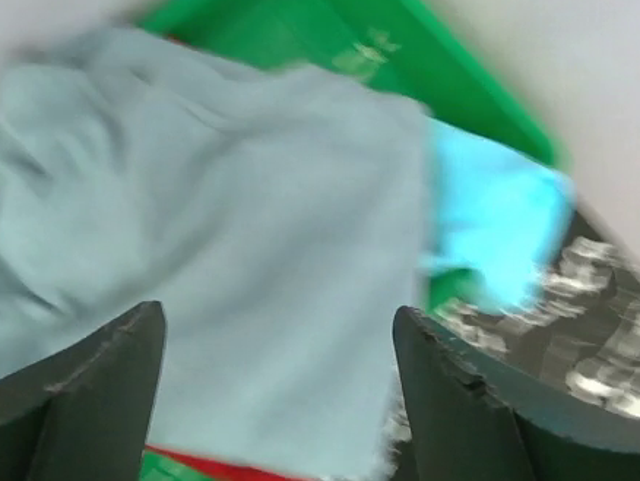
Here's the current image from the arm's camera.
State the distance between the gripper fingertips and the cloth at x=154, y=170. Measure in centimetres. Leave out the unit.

15.3

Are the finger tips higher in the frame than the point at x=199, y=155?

no

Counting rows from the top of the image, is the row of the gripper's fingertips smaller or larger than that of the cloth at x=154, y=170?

larger

